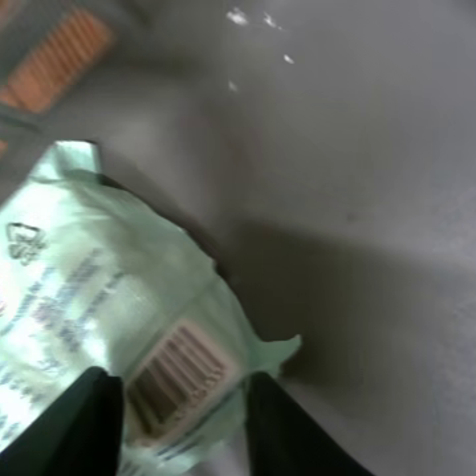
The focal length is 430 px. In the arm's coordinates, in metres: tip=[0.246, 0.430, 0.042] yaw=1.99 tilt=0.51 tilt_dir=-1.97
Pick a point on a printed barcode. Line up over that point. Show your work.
Printed barcode: pixel (182, 378)
Spot straight below the gripper: (175, 392)
Offset right in the picture ≈ 0.004 m
Offset up in the picture ≈ 0.007 m
Picture right, in the arm's axes = (cos(yaw), sin(yaw)) = (cos(1.99), sin(1.99)) = (-0.407, 0.913)
Picture up, in the arm's axes = (-sin(yaw), cos(yaw)) = (-0.913, -0.407)
Move = offset right × picture right + offset up × picture up = 0.004 × (-0.407, 0.913) + 0.007 × (-0.913, -0.407) = (-0.008, 0.001) m
Goal = tip + move = (0.246, 0.430) + (-0.008, 0.001) = (0.238, 0.431) m
Distance to move = √((-0.008)² + 0.001²) = 0.008 m
Lined up to begin with (within 0.02 m)? 0.008 < 0.02, so yes
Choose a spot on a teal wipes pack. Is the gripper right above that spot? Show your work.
Teal wipes pack: pixel (93, 291)
Spot straight below the gripper: (175, 392)
Offset right in the picture ≈ -0.017 m
Offset up in the picture ≈ 0.023 m
Picture right, in the arm's axes = (cos(yaw), sin(yaw)) = (cos(1.99), sin(1.99)) = (-0.407, 0.913)
Picture up, in the arm's axes = (-sin(yaw), cos(yaw)) = (-0.913, -0.407)
Move = offset right × picture right + offset up × picture up = -0.017 × (-0.407, 0.913) + 0.023 × (-0.913, -0.407) = (-0.014, -0.025) m
Goal = tip + move = (0.246, 0.430) + (-0.014, -0.025) = (0.232, 0.405) m
Distance to move = √((-0.014)² + (-0.025)²) = 0.029 m
Lined up (within 0.02 m)? 0.029 ≥ 0.02, so no
